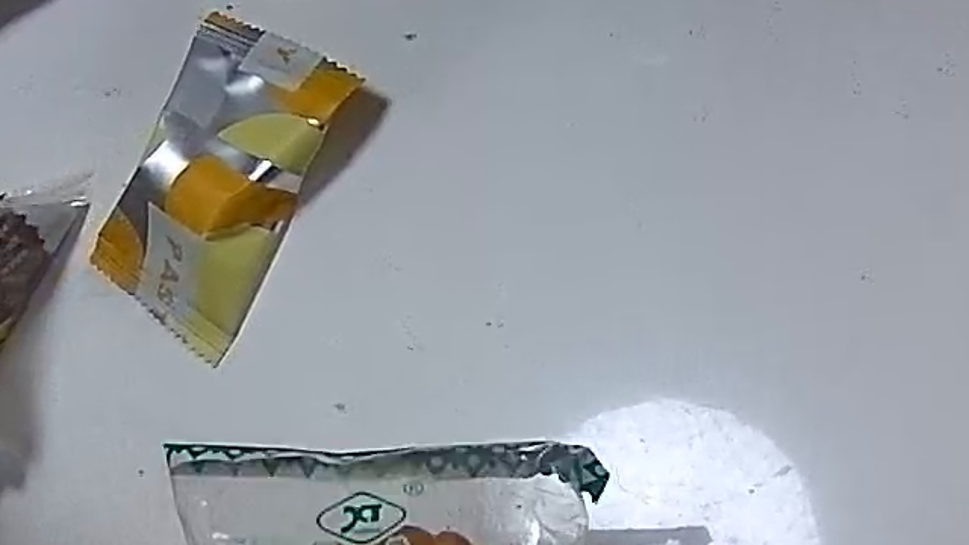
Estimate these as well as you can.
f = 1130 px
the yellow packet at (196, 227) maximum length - 75 mm
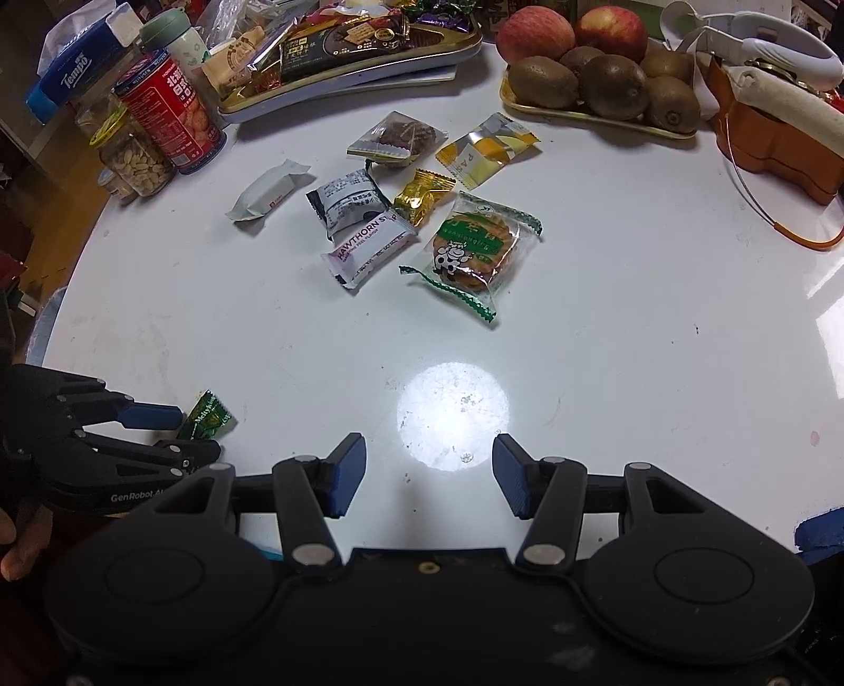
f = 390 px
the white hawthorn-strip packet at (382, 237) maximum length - 63 mm
